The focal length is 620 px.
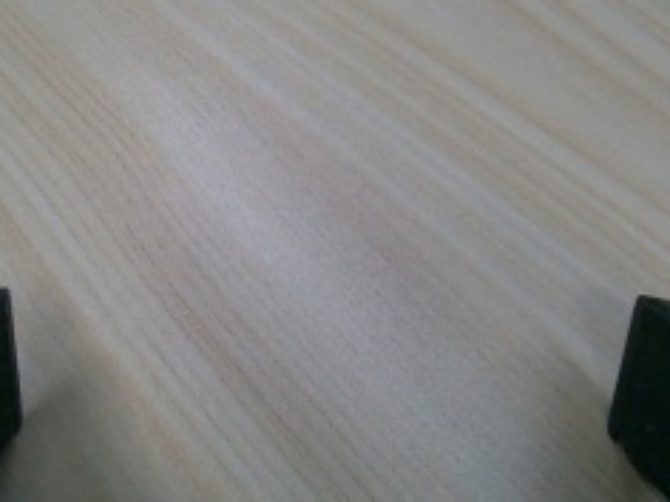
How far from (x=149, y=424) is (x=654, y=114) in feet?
0.380

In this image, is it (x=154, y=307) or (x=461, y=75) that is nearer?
(x=154, y=307)

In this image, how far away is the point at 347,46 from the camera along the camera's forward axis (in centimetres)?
13.6

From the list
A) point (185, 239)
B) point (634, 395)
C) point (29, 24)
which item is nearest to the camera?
point (634, 395)

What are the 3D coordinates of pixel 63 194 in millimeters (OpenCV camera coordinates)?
(-51, -11, 111)

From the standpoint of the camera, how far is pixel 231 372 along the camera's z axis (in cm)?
9.9

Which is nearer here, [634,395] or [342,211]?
[634,395]

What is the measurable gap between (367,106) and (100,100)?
2.16 inches

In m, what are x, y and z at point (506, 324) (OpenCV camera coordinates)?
(0.028, 0.013, 0.108)

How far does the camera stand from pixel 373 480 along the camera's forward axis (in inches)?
3.68

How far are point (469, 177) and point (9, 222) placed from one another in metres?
0.087

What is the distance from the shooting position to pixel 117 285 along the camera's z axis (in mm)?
104

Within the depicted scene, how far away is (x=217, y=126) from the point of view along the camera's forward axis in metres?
0.122

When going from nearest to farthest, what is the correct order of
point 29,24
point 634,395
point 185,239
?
point 634,395 → point 185,239 → point 29,24

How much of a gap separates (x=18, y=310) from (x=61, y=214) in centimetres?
2.0

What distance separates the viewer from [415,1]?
14.5 centimetres

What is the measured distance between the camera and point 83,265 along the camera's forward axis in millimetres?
105

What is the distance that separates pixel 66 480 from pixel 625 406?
0.082m

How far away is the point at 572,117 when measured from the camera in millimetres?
133

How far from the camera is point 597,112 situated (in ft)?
0.440

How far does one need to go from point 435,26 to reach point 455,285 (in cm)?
6.4

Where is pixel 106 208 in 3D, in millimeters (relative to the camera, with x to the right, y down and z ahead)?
(-43, -8, 110)
